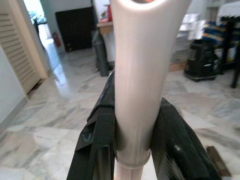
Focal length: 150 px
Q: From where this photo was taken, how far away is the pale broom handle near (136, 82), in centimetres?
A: Around 5.8 centimetres.
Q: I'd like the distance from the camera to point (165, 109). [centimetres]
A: Around 7.1 centimetres.
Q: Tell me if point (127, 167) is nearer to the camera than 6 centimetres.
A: No.
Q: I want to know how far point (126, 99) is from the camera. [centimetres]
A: Around 6.2 centimetres.
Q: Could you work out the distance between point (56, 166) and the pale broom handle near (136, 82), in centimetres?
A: Around 109.4 centimetres.
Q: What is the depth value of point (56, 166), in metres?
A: Around 0.945 metres.
